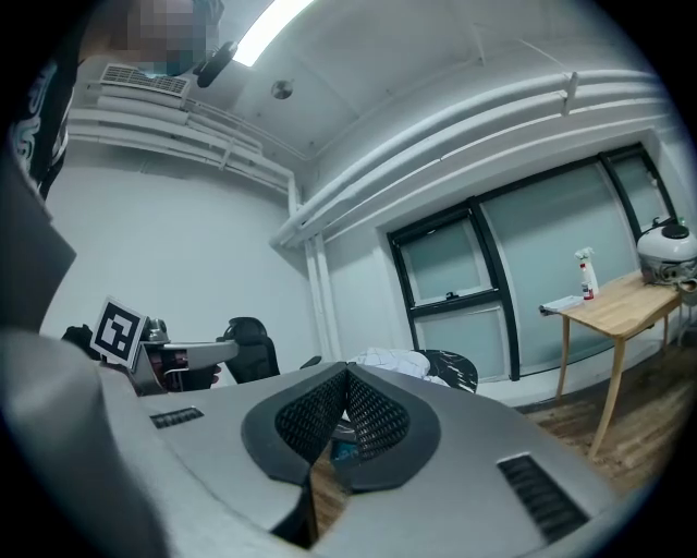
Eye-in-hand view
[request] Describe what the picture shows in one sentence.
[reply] A fisheye view over a grey gripper with black textured fingers shows a white room with pipes along the ceiling, frosted windows, a black chair, a wooden table with a spray bottle on it, and a person with a blurred face at the upper left.
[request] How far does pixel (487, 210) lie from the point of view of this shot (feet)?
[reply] 3.8 feet
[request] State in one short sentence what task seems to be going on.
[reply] A gripper seems to be held up in a room near some fabric, but the exact task isn't clear.
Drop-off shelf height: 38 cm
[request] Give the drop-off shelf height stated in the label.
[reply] 38 cm
